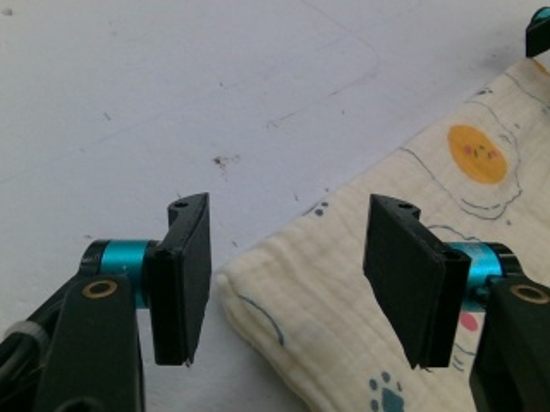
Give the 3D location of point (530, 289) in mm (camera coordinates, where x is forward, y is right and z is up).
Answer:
(70, 46, -15)

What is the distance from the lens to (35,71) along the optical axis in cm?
17.8

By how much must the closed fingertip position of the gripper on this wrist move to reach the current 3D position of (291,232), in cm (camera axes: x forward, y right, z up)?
(4.2, 0.4, -0.4)

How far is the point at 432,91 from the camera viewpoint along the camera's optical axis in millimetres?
257

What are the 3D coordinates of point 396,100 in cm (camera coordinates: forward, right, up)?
(23.9, 7.6, 6.7)

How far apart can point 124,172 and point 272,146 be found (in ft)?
0.235

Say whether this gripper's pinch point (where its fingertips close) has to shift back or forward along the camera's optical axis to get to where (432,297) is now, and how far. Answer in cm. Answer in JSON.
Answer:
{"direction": "back", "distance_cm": 3.8}

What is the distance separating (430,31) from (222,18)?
0.177 m

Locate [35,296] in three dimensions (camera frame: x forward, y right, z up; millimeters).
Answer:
(118, -79, -30)

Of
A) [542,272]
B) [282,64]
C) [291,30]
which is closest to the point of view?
[542,272]

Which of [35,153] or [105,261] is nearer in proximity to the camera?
[105,261]

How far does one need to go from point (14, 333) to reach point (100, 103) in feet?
0.462

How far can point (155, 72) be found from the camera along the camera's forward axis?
0.654ft

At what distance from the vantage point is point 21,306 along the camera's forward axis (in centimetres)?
11.5

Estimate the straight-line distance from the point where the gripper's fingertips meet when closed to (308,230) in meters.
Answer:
0.046

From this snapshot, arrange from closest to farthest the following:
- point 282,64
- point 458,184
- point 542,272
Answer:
point 542,272 < point 458,184 < point 282,64

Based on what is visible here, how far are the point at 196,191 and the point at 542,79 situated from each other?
26.7 cm

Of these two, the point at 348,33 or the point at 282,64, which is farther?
the point at 348,33

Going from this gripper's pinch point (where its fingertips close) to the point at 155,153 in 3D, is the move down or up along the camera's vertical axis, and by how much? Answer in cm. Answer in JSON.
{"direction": "up", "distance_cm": 3.1}

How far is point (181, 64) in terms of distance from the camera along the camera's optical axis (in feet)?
0.686

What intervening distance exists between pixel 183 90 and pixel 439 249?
161 millimetres

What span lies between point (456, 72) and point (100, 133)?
0.250 metres

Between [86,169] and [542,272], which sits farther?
[542,272]

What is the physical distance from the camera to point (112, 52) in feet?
0.660

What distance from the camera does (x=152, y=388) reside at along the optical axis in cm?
11.1

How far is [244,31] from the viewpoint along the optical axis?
246mm

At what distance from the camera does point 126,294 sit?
6.5 cm
